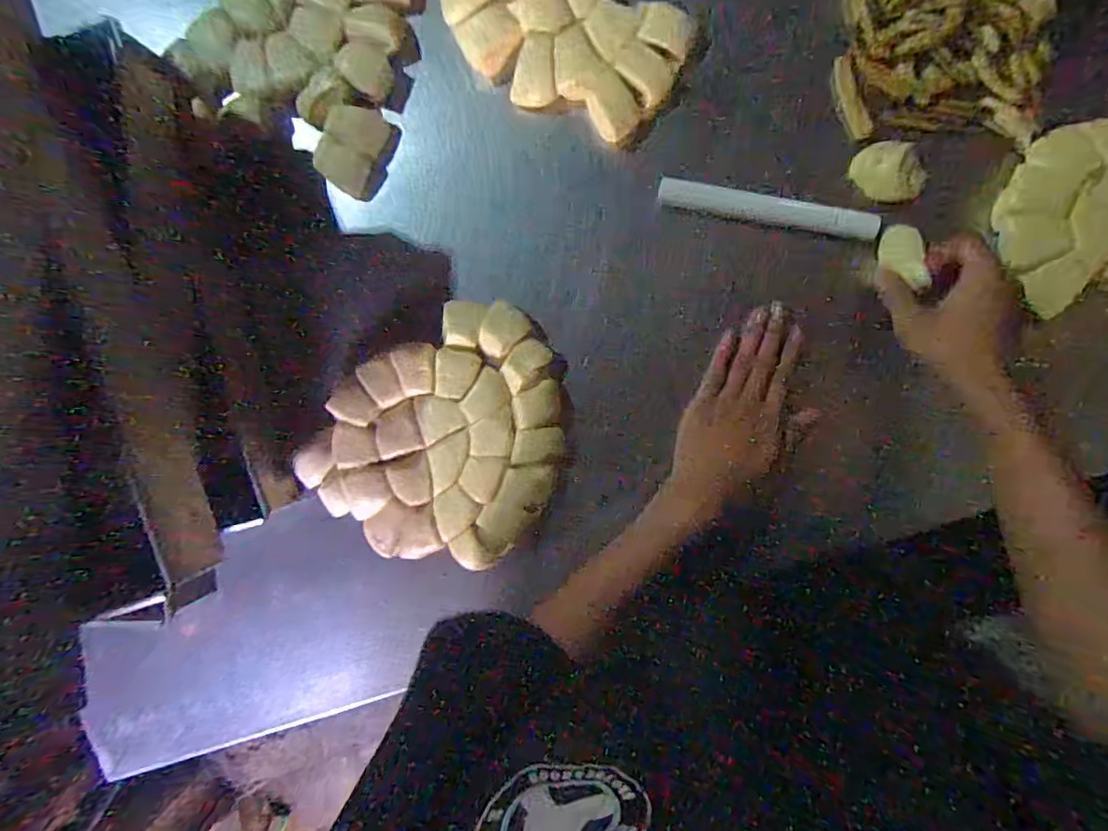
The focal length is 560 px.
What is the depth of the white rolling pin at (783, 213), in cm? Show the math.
Endpoints: (657, 190), (880, 230)
Actual size ~ 20.0 cm
Size in the image = sqrt((880 - 657)**2 + (230 - 190)**2) = 227 px
Depth = focal length * actual size / size in the image = 560 * 20.0 / 227 = 49.3 cm
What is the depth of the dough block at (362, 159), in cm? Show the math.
Endpoints: (375, 109), (343, 193)
Actual size ~ 8.2 cm
Size in the image = sqrt((375 - 343)**2 + (193 - 109)**2) = 90 px
Depth = focal length * actual size / size in the image = 560 * 8.2 / 90 = 51.0 cm
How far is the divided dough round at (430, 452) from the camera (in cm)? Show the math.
Endpoints: (334, 517), (532, 319)
Actual size ~ 26.1 cm
Size in the image = sqrt((532 - 334)**2 + (517 - 319)**2) = 280 px
Depth = focal length * actual size / size in the image = 560 * 26.1 / 280 = 52.2 cm
